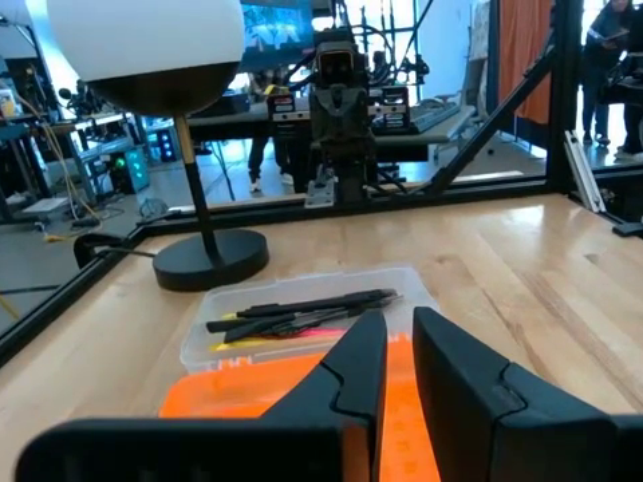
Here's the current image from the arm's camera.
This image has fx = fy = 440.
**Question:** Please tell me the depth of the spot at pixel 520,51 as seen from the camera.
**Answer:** 362.6 centimeters.

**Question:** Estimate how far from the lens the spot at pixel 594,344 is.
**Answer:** 35.3 centimeters.

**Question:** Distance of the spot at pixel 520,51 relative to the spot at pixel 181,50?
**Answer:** 394.6 centimeters.

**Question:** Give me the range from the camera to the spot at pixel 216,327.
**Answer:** 42.3 centimeters.

